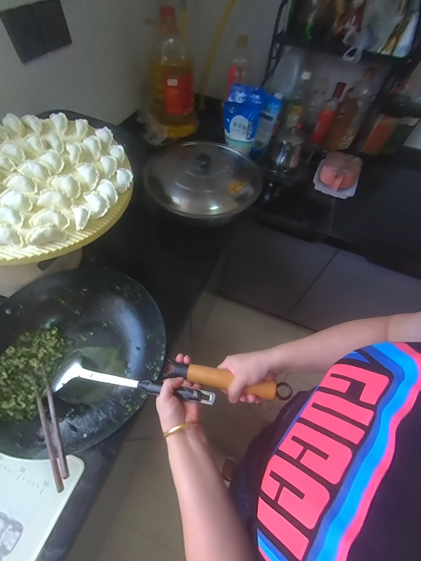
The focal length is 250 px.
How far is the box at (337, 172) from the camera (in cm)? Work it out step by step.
Edge pixels: (343, 153), (331, 196)
True size ≈ 15.0 cm
Size in pixels = √((343 - 331)² + (196 - 153)²) = 45 px
Depth = focal length × true size / size in pixels = 250 × 15.0 / 45 = 83.3 cm
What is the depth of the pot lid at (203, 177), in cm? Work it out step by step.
Edge pixels: (143, 182), (263, 182)
True size ≈ 33.6 cm
Size in pixels = 263 - 143 = 120 px
Depth = focal length × true size / size in pixels = 250 × 33.6 / 120 = 70.0 cm
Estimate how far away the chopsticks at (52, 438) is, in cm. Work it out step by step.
Edge pixels: (38, 390), (60, 492)
True size ≈ 16.8 cm
Size in pixels = √((60 - 38)² + (492 - 390)²) = 104 px
Depth = focal length × true size / size in pixels = 250 × 16.8 / 104 = 40.4 cm
